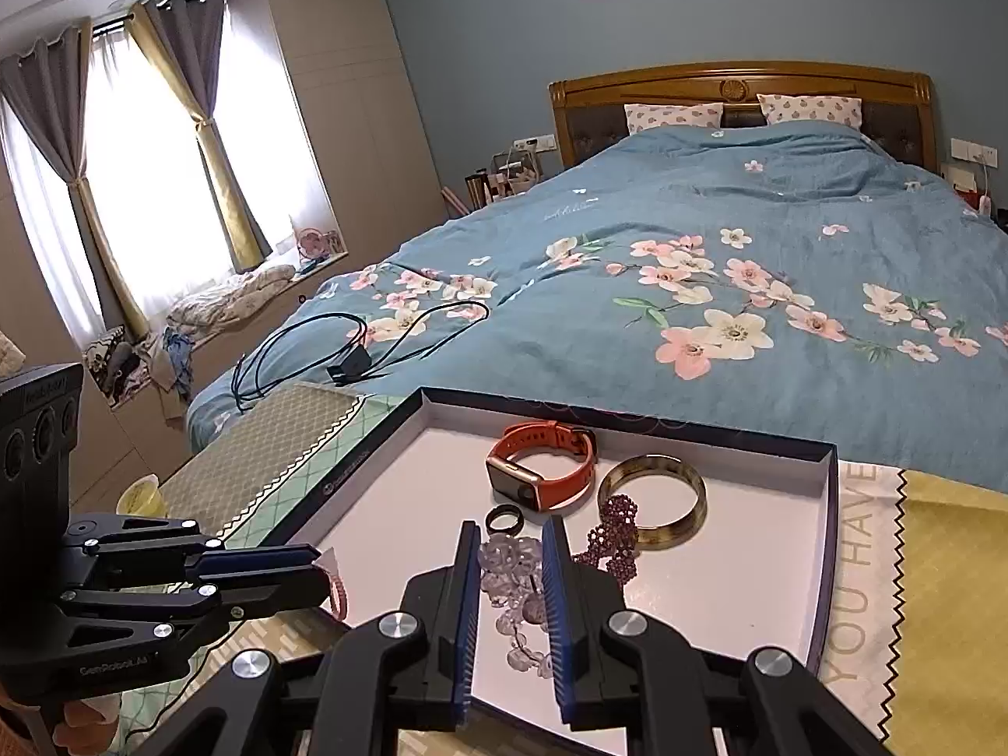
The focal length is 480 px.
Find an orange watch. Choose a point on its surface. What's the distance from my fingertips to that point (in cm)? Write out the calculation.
Where the fingertips would meet: pixel (511, 549), depth ≈ 12.9 cm
Orange watch: pixel (515, 481), depth ≈ 27.8 cm
Forward = object depth − fingertip depth = 27.8 − 12.9 = 14.9 cm
Right of the fingertips ≈ 0.3 cm
Down from the fingertips ≈ 0.1 cm
Straight-line distance = √(forward² + right² + down²) = √(14.9² + 0.3² + 0.1²) = 14.9 cm
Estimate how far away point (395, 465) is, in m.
0.350
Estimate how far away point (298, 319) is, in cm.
101.6
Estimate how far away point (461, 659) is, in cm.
7.4
